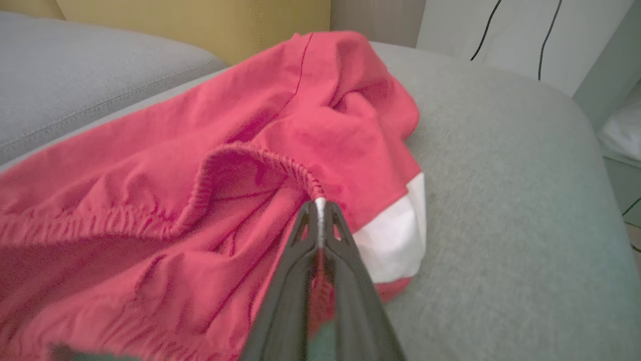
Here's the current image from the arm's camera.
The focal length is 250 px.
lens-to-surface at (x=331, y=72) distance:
161 mm
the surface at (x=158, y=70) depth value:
429 mm
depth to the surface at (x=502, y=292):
126 mm
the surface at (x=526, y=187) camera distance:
182 mm
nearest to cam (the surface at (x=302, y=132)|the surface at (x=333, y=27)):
the surface at (x=302, y=132)
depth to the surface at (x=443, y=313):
115 mm
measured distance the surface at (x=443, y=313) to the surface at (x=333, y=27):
783 mm
